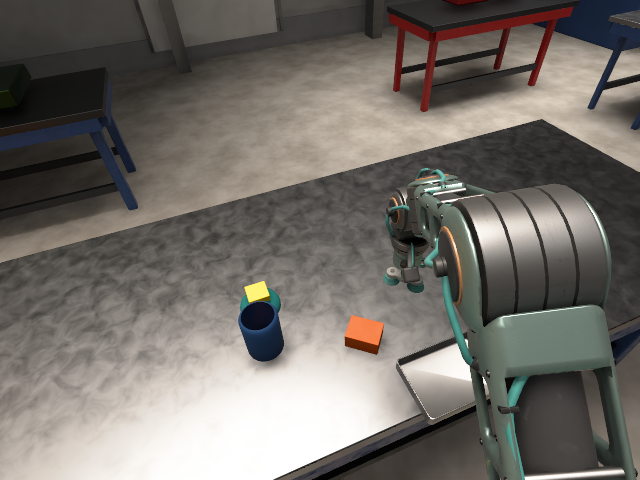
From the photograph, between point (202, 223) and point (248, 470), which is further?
point (202, 223)

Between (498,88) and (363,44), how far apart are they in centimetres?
217.8

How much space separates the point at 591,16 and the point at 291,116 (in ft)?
13.97

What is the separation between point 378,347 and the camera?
3.207 feet

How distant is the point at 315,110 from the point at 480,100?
1.73 meters

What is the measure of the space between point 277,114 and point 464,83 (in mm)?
1921

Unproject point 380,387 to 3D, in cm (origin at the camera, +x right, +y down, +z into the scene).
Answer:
(14.9, 36.4, 93.3)

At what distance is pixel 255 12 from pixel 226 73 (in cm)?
104.2

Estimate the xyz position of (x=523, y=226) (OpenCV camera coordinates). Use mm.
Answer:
(129, -9, 239)

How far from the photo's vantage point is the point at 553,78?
4.26 metres

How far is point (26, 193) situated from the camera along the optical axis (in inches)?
123.34

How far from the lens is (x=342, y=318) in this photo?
3.552 feet

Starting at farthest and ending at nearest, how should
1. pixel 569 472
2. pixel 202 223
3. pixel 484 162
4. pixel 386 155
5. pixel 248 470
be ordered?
pixel 386 155
pixel 484 162
pixel 202 223
pixel 248 470
pixel 569 472

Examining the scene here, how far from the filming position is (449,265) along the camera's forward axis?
10.69 inches

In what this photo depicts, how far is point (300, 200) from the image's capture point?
148.7cm

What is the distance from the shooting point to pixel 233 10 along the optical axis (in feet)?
16.51

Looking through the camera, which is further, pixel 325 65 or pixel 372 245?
pixel 325 65

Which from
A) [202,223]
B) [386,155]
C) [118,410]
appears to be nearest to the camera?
[118,410]

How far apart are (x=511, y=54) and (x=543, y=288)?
18.733 feet

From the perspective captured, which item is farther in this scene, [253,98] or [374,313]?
[253,98]

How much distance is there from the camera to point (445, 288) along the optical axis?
28.1cm

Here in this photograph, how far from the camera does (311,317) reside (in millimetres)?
1090

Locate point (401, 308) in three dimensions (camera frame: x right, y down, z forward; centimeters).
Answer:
(23.7, 19.9, 109.7)
